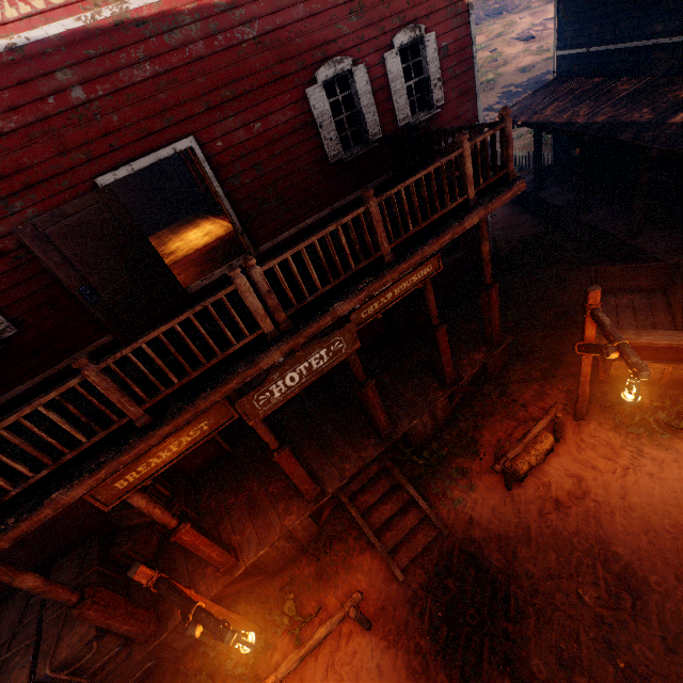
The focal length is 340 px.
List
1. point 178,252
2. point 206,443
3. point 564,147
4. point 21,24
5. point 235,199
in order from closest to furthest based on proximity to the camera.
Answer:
point 21,24
point 235,199
point 206,443
point 178,252
point 564,147

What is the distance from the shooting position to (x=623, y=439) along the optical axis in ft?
22.3

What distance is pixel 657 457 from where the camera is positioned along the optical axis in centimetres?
638

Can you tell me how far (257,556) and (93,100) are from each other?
8143 millimetres

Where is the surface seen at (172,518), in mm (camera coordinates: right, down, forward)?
(-2728, 2849, 5508)

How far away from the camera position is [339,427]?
26.8 ft

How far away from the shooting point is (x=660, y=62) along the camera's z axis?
923cm

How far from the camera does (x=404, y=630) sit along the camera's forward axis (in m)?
5.73

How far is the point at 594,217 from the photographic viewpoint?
11.1m

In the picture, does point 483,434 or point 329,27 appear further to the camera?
point 483,434

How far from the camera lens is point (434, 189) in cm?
525

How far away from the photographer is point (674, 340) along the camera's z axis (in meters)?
6.33

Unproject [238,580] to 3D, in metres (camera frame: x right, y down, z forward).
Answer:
(-2.02, 4.68, 6.70)

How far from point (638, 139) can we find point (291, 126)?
8.06 metres

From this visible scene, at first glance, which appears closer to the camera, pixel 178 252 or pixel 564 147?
pixel 178 252

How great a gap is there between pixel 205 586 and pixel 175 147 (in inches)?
311

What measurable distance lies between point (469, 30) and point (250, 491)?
1175 cm

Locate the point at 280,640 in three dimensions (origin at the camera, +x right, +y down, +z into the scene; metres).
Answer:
(-1.11, 5.43, 6.20)

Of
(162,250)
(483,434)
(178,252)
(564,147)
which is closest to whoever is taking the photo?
(483,434)

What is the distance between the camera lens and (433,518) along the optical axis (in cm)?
659

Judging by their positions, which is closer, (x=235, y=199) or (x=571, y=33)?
(x=235, y=199)

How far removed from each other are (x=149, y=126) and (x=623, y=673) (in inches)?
420

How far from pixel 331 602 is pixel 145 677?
3847 mm
